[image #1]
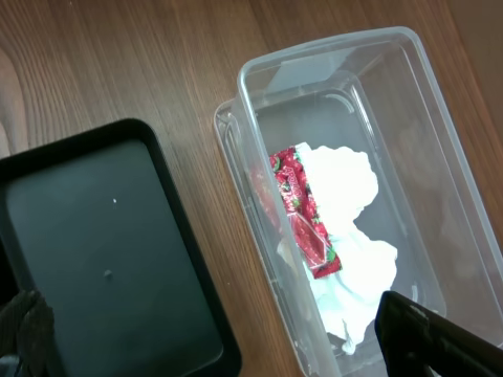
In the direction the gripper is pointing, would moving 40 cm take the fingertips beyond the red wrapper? yes
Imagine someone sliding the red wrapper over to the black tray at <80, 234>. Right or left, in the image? left
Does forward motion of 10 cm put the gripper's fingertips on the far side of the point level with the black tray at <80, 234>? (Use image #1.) no
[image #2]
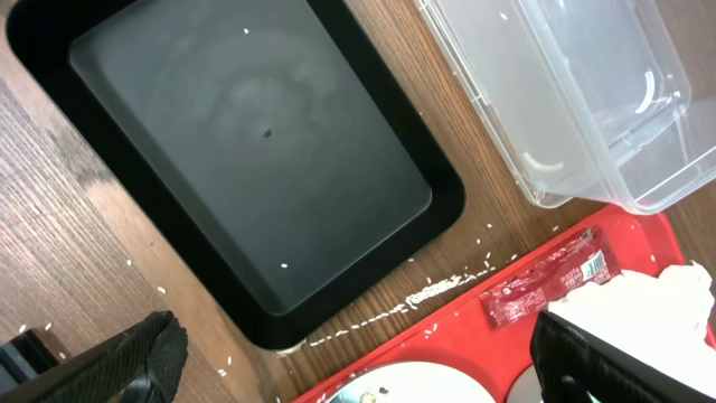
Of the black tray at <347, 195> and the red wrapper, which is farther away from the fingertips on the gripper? the red wrapper
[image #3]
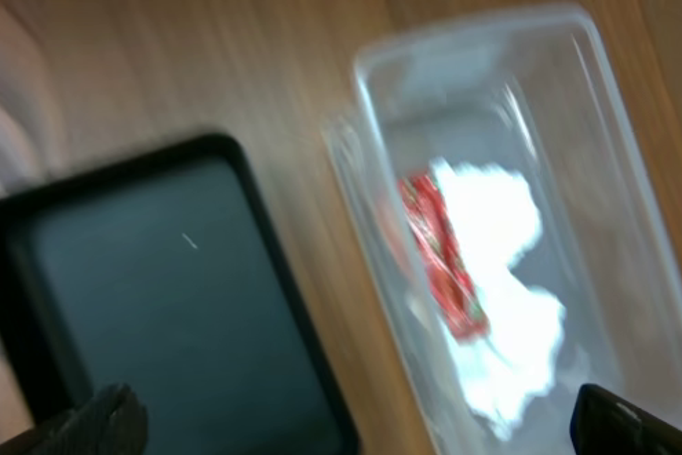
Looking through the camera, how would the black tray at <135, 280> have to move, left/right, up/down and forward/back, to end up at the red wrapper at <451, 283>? 23.9 cm to the right, 0.3 cm down, 1.3 cm forward
